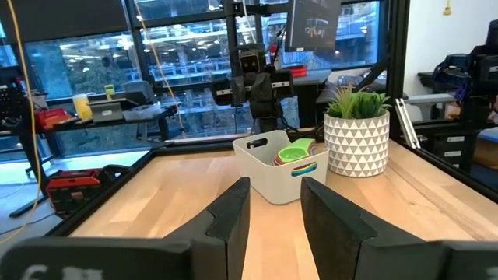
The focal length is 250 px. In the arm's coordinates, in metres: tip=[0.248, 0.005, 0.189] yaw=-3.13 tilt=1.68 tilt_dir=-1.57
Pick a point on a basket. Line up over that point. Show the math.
Basket: at (275, 183)
Going straight down, the gripper lands: below the picture
Error right in the picture ~ 0.023 m
Error up in the picture ~ 0.314 m
Picture right, in the arm's axes = (cos(yaw), sin(yaw)) = (cos(-3.13), sin(-3.13)) = (-1.000, -0.012)
Picture up, in the arm's axes = (-sin(yaw), cos(yaw)) = (0.012, -1.000)
Move = error right * picture right + error up * picture up = 0.023 * (-1.000, -0.012) + 0.314 * (0.012, -1.000) = (-0.019, -0.314) m
Goal = tip + move = (0.248, 0.005) + (-0.019, -0.314) = (0.229, -0.309) m
Length of the move = sqrt((-0.019)**2 + (-0.314)**2) = 0.315 m
Lined up already (within 0.02 m)? 0.315 >= 0.02, so no
